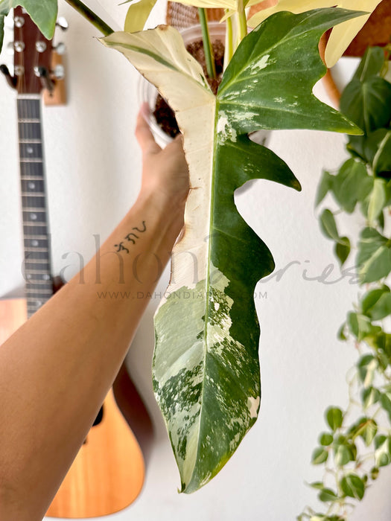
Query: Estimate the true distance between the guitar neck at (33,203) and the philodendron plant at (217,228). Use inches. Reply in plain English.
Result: A string stretched from the guitar neck at (33,203) to the philodendron plant at (217,228) would measure 24.7 in.
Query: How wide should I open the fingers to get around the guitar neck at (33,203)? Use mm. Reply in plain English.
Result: A gripper closing on the guitar neck at (33,203) needs an opening of about 41 mm.
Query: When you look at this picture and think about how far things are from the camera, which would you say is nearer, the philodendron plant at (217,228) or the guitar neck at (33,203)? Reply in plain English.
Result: The nearer to the camera, of the philodendron plant at (217,228) and the guitar neck at (33,203), is the philodendron plant.
